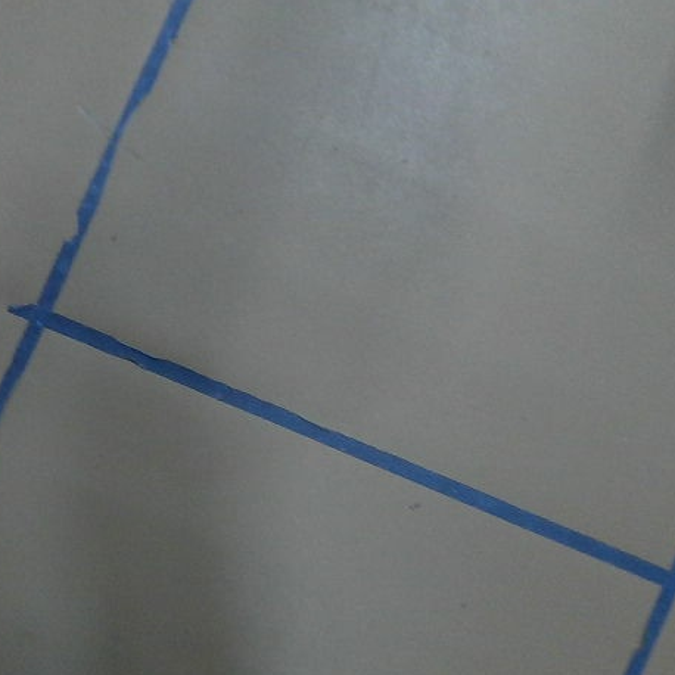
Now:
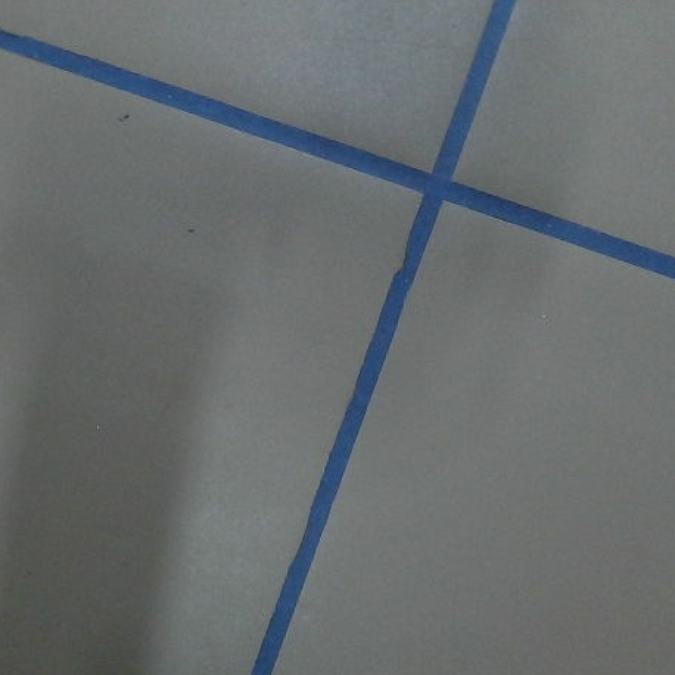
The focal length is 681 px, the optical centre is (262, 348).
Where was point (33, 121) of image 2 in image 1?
[335, 503]
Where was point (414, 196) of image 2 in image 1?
[654, 589]
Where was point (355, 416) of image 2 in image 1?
out of view
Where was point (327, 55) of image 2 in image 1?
[589, 466]
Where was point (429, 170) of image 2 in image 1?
[668, 567]
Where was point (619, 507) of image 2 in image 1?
out of view
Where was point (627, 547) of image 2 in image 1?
out of view
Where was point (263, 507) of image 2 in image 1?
out of view
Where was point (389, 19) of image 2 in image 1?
[641, 441]
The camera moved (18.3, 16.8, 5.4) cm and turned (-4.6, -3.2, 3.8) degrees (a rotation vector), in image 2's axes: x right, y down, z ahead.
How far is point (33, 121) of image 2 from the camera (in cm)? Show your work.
In image 1: (335, 503)
Lens distortion: small
Corrected for the turn = (335, 503) rotated by (4.6, 3.2, -3.8) degrees = (381, 441)
Parallax in x = 381 - 33 = 348 px
Pixels from centre = 381 - 262 = 119 px
Depth = (focal length · move right - pixels from centre · move ahead) / parallax = (681 · 18.3 - 119 · 5.4) / 348 = (12462.3 - 642.6) / 348 = 11819.7 / 348 = 34.0 cm
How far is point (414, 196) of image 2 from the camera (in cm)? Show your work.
In image 1: (654, 589)
Lens distortion: small
Corrected for the turn = (654, 589) rotated by (4.6, 3.2, -3.8) degrees = (710, 509)
Parallax in y = 509 - 196 = 313 px
Pixels from centre = 509 - 348 = 161 px
Depth = (focal length · move down - pixels from centre · move ahead) / parallax = (681 · 16.8 - 161 · 5.4) / 313 = (11440.8 - 869.4) / 313 = 10571.4 / 313 = 33.8 cm
